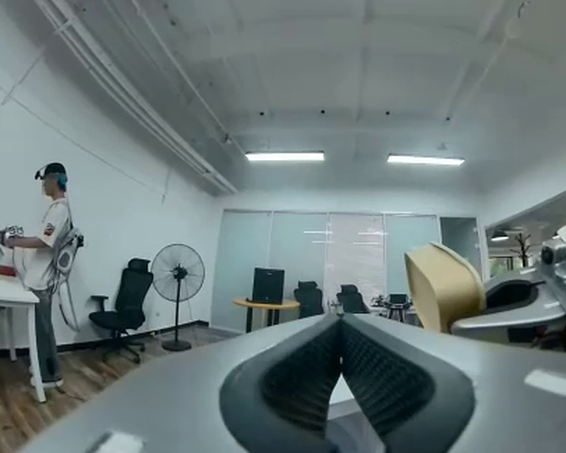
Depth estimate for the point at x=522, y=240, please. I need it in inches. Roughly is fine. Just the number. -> 74
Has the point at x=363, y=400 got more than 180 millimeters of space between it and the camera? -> no
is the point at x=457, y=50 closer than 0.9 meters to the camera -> no
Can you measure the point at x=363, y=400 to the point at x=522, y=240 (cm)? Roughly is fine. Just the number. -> 397
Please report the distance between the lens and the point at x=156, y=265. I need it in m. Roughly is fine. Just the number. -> 2.86
